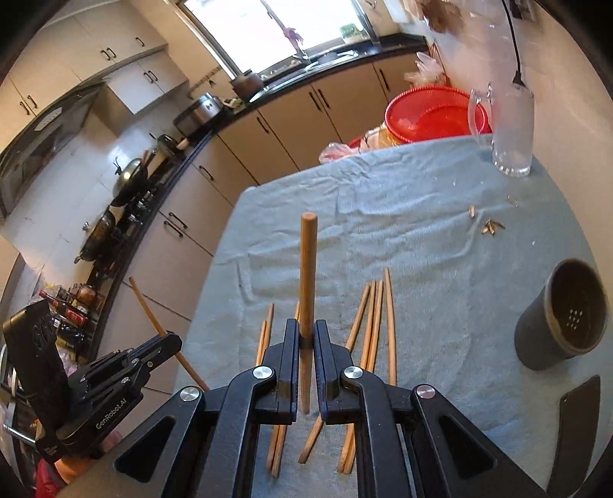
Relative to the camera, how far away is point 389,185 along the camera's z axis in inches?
14.65

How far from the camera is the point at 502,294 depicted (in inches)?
7.82

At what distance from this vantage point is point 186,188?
3.717 ft

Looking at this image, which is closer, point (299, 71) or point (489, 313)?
point (489, 313)

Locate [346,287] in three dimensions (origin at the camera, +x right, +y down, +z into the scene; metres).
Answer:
(0.060, 0.031, 0.310)

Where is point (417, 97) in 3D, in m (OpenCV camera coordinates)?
(0.407, -0.591, 0.595)

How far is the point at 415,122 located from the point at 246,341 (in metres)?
0.871

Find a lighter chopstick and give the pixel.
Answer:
(307, 276)

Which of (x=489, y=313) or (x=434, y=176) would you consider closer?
(x=489, y=313)

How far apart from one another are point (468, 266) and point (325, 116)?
130.8 cm

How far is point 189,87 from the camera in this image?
1459 mm

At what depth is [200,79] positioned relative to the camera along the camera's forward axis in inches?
54.93

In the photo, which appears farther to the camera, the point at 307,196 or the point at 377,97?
the point at 377,97

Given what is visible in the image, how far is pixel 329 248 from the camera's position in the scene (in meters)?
0.361

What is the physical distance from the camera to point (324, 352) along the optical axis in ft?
0.304

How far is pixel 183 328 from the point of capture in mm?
1020

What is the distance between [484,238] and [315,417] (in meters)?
0.314

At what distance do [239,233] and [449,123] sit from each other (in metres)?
0.773
